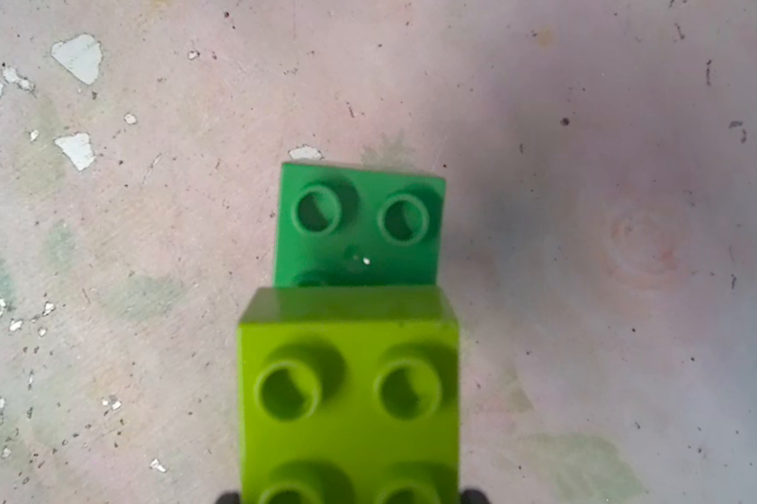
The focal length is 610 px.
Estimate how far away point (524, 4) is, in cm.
25.2
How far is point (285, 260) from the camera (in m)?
0.103
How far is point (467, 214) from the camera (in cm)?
25.5
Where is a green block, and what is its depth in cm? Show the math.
Position in the image: (349, 356)
Edges: (242, 489), (457, 488)
Size in the image = √((457 − 242)² + (489 − 488)²) = 215 px
Physical size ≈ 3.0 cm
Distance from the camera = focal length × physical size ÷ size in the image = 610 × 3.0 ÷ 215 = 8.5 cm
